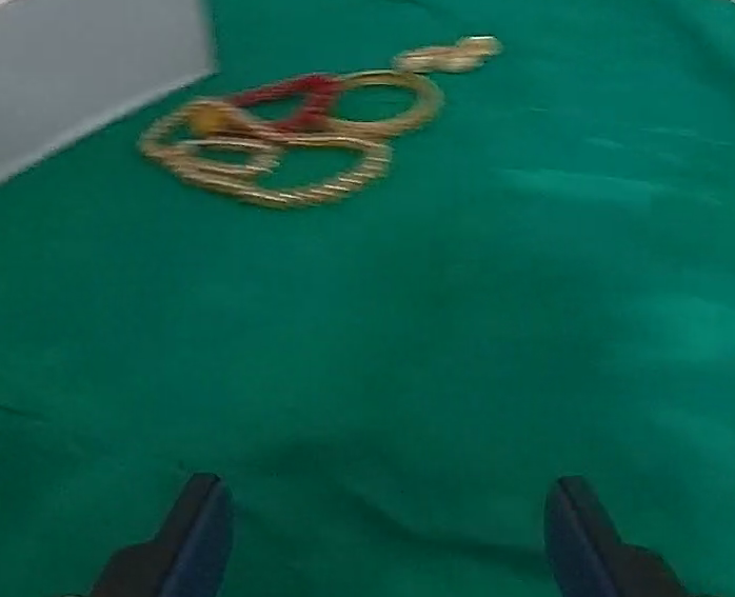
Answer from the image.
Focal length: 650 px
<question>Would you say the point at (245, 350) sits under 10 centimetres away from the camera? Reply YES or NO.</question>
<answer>NO.</answer>
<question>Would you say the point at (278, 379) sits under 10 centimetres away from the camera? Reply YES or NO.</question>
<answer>NO.</answer>
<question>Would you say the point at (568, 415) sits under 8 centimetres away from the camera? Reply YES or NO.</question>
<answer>NO.</answer>
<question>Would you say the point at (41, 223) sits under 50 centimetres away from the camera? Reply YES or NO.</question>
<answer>YES.</answer>
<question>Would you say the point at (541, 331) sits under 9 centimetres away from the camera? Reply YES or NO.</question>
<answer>NO.</answer>
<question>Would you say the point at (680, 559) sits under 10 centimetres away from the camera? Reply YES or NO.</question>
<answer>NO.</answer>
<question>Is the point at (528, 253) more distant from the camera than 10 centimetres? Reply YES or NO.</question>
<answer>YES.</answer>
